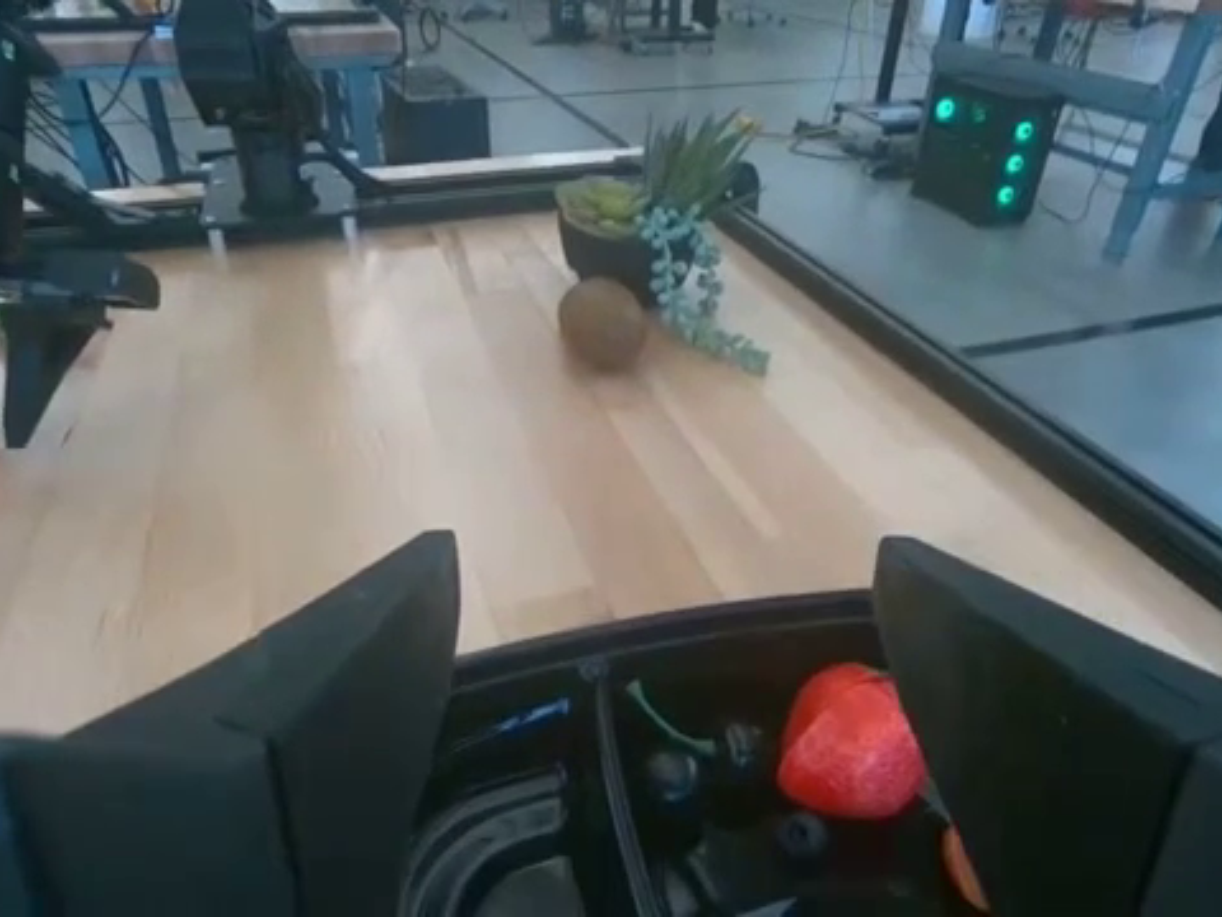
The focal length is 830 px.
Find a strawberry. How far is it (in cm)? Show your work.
Pixel: (849, 742)
Opposite edges: (852, 663), (852, 818)
Apparent span = 818 - 663 = 155 px
Actual span ≈ 4.6 cm
Distance = focal length · actual span / apparent span = 830 · 4.6 / 155 = 24.6 cm
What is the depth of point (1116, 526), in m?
0.379
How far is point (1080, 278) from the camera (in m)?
2.770
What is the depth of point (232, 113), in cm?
64.2
